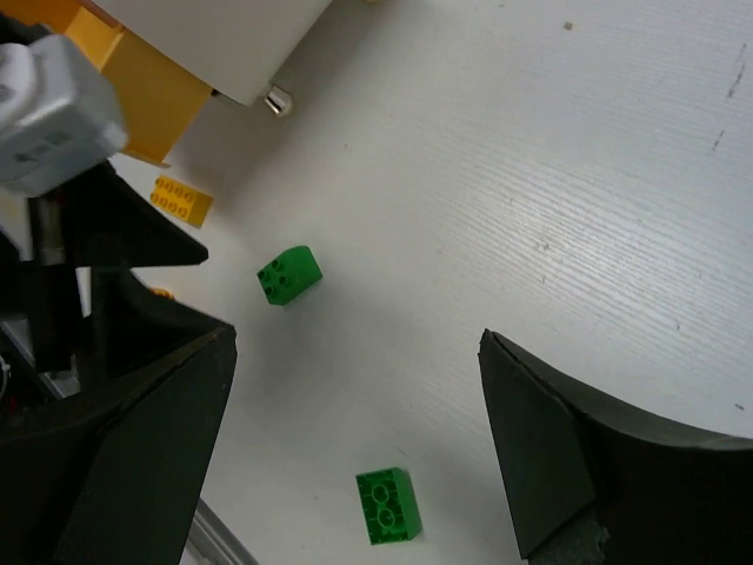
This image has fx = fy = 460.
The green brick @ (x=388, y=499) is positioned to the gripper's right.
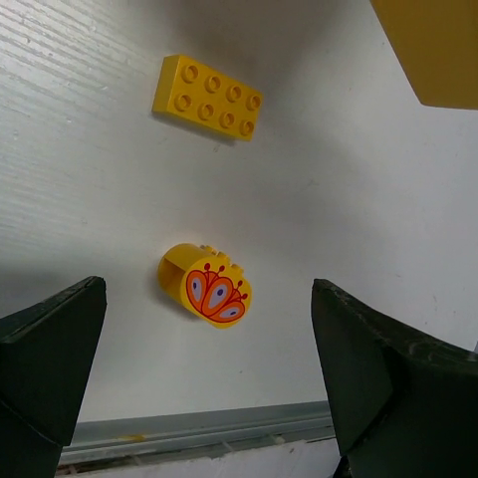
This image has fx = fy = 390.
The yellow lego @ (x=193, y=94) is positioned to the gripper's left.
